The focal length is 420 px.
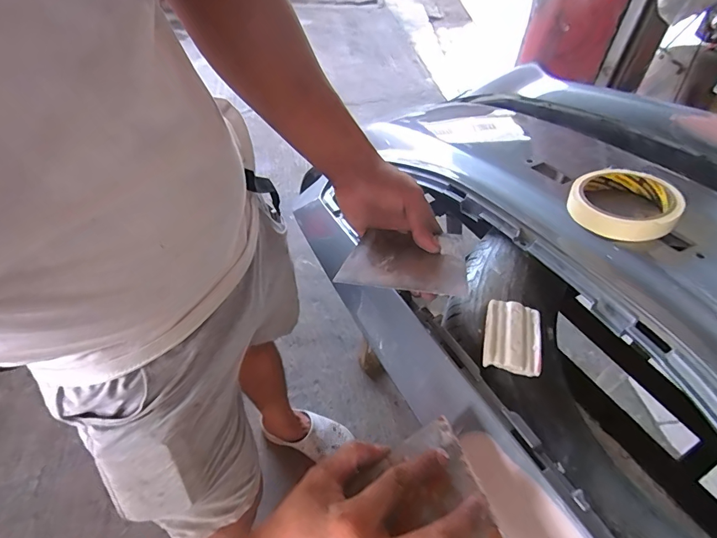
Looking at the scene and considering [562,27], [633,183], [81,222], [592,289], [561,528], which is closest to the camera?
[81,222]

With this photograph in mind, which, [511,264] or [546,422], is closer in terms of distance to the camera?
[546,422]

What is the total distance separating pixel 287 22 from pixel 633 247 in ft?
1.24

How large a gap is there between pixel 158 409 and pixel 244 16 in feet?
1.25

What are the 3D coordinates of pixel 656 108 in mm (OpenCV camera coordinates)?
(452, -243, 631)

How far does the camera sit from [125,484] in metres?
0.43

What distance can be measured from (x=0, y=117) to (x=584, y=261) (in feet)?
1.43

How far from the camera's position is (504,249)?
1.521 feet

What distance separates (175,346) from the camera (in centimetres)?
42.3

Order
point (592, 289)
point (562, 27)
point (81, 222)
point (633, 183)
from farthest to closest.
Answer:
point (562, 27) > point (633, 183) > point (592, 289) > point (81, 222)

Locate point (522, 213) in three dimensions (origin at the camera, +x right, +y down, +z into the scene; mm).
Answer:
(178, -60, 452)

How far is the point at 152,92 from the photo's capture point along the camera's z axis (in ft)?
0.89

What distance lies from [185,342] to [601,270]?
0.41 metres

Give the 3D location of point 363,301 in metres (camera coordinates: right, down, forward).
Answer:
(0.006, 0.038, 0.488)

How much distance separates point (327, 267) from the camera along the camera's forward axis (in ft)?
4.73

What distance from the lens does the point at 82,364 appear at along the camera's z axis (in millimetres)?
388

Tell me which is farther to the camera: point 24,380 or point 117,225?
point 24,380

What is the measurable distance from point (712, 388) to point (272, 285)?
45.4 centimetres

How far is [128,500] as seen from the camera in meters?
0.44

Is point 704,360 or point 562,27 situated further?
point 562,27

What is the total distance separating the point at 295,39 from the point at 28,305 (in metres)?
0.30

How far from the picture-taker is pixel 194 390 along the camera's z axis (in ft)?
1.47

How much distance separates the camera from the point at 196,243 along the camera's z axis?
332 millimetres
